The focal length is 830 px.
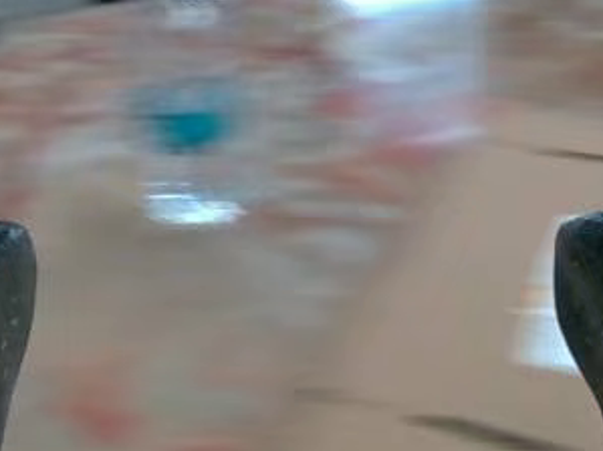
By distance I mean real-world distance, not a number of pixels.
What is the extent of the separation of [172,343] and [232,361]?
3.1 centimetres

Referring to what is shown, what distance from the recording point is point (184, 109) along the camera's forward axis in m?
0.386

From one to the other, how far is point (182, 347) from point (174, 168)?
4.05 inches

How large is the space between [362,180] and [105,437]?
205 millimetres

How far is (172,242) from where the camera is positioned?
40.8 cm

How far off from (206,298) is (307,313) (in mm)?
48

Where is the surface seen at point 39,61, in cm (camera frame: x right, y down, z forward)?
(-25.4, -15.9, 76.5)

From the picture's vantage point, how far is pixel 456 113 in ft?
1.639

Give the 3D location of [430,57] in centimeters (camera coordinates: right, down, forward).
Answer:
(9.2, -12.2, 59.3)

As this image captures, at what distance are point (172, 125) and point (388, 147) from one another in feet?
0.454

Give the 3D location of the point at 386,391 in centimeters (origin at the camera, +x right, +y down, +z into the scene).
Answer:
(2.7, 5.4, 27.5)

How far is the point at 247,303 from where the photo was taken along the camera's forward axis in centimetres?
35.5

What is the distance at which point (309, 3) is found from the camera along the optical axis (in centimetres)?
79.1

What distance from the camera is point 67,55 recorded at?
0.772 m

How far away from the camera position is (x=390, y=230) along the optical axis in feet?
1.279

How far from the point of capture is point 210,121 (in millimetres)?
395

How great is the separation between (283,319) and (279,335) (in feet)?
0.035

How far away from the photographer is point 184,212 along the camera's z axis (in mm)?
415
